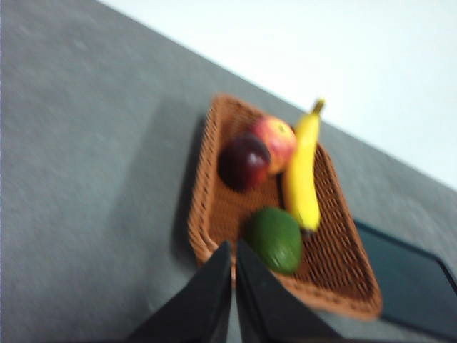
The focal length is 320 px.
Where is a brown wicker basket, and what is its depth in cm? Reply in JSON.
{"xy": [342, 286], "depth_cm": 32.7}
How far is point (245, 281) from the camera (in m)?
0.092
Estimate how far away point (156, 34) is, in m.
0.640
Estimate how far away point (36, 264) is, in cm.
23.2
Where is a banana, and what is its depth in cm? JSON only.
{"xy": [303, 178], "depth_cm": 41.6}
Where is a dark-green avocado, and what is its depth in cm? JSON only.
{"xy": [275, 239], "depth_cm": 29.2}
